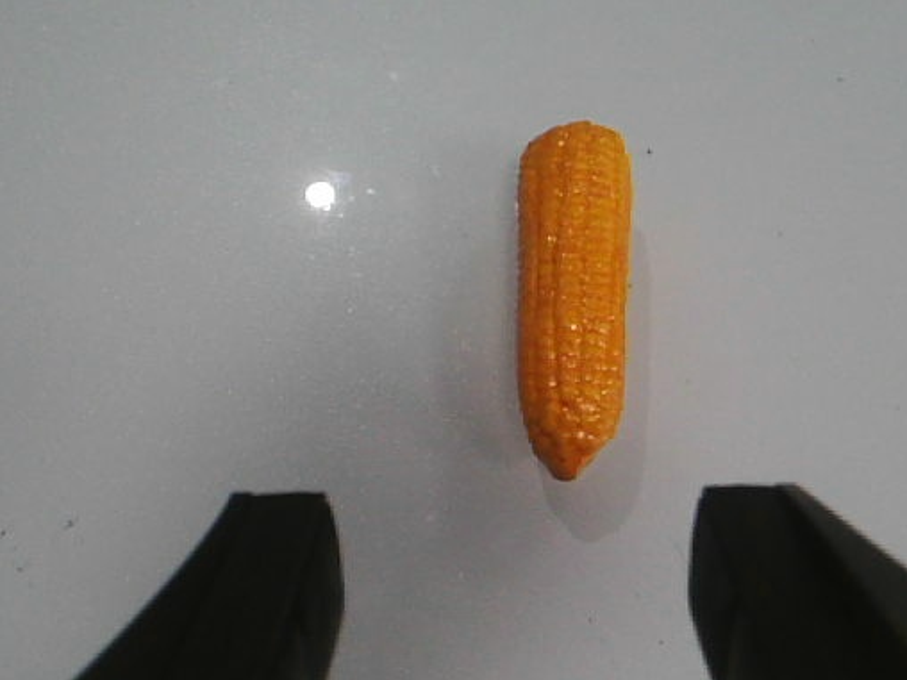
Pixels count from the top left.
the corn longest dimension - 0.130 m
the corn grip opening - 0.037 m
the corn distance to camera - 0.319 m
